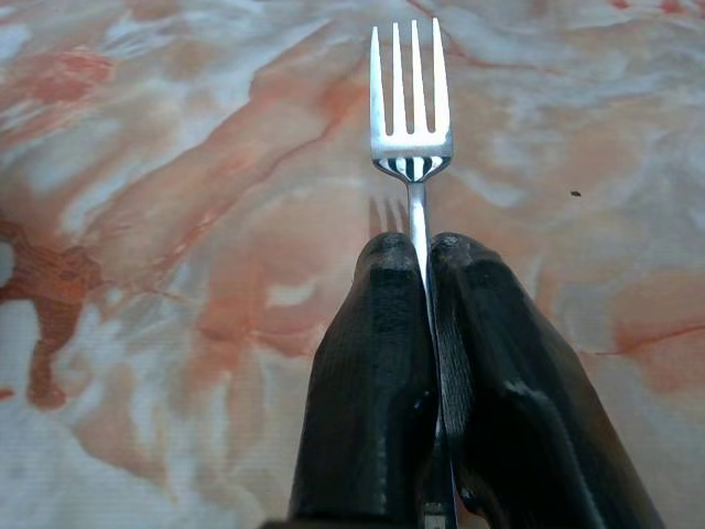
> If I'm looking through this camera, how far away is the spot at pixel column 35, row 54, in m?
0.245 metres
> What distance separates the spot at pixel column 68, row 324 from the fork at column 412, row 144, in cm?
11.9 centimetres
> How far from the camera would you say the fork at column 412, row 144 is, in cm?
13.2 centimetres
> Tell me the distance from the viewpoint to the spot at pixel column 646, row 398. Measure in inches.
4.7 inches
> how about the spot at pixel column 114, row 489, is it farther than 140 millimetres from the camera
no
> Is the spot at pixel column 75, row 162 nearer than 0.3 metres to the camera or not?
yes
